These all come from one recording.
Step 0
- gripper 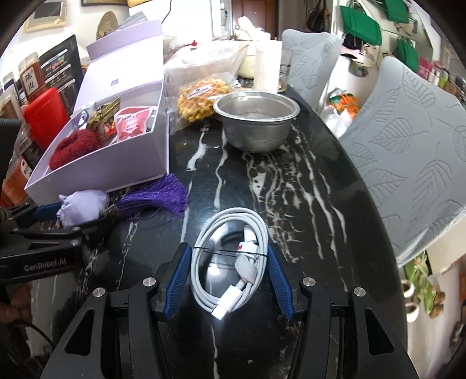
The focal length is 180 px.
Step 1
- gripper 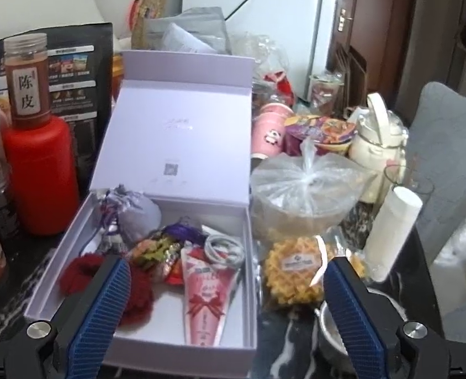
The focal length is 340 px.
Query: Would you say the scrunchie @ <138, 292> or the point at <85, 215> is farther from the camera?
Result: My answer is the point at <85, 215>.
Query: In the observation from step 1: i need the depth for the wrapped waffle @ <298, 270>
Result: Estimated at 38.0 cm.
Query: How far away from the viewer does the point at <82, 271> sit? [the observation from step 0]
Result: 12.2 cm.
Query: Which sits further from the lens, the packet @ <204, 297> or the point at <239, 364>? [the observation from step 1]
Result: The packet @ <204, 297> is further away.
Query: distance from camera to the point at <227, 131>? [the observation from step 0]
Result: Around 19.5 cm.
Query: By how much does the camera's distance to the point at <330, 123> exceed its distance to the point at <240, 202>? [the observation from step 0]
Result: That's about 117.8 cm.
